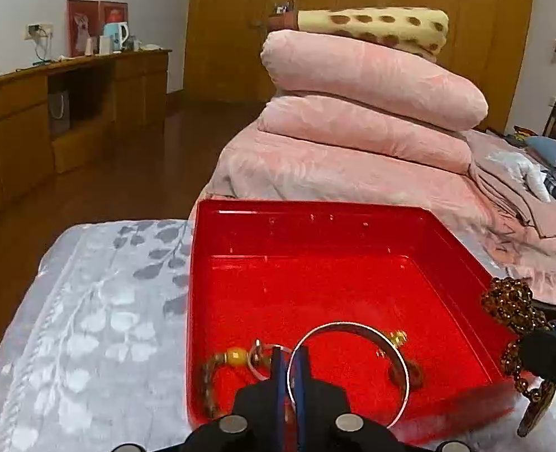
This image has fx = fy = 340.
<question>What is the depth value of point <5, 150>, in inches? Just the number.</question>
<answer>45.0</answer>
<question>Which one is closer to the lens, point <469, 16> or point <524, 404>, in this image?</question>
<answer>point <524, 404></answer>
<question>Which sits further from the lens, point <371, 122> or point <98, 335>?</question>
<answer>point <371, 122></answer>
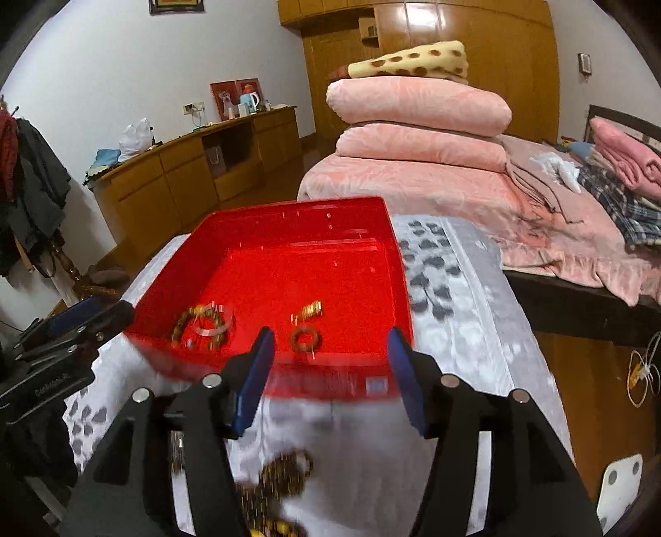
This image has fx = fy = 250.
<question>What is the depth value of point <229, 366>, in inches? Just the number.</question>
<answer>3.4</answer>
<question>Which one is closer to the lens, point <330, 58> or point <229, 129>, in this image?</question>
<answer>point <229, 129></answer>
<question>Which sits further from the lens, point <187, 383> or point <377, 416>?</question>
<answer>point <187, 383></answer>
